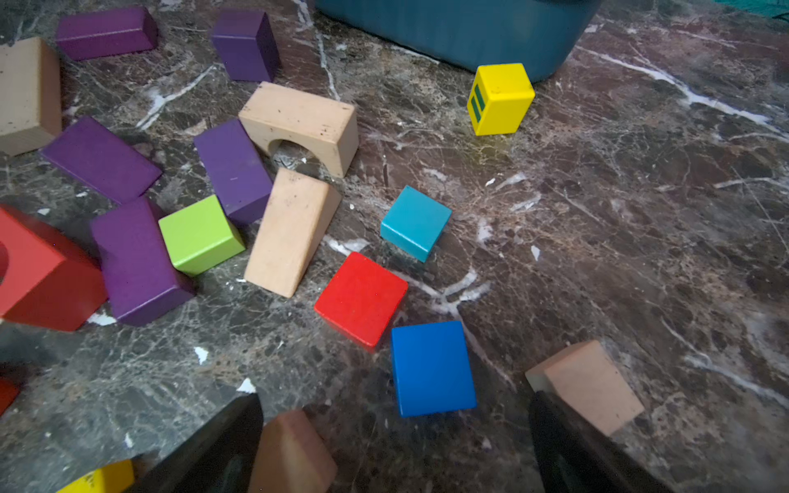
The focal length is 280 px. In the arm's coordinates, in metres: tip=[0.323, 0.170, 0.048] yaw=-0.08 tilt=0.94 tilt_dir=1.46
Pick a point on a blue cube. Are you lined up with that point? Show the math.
Blue cube: pixel (430, 367)
Where the gripper would land if lowered vertically: (389, 410)
Offset right in the image ≈ 0.015 m
Offset up in the image ≈ 0.014 m
Image right, in the arm's axes = (cos(yaw), sin(yaw)) = (cos(-0.08), sin(-0.08)) = (0.997, -0.080)
Image up, in the arm's axes = (-sin(yaw), cos(yaw)) = (0.080, 0.997)
Move = offset right × image right + offset up × image up = 0.015 × (0.997, -0.080) + 0.014 × (0.080, 0.997) = (0.016, 0.013) m
Goal = tip + move = (0.323, 0.170) + (0.016, 0.013) = (0.339, 0.183) m
Distance to move = √(0.016² + 0.013²) = 0.021 m
Lined up (within 0.02 m)? 0.021 ≥ 0.02, so no
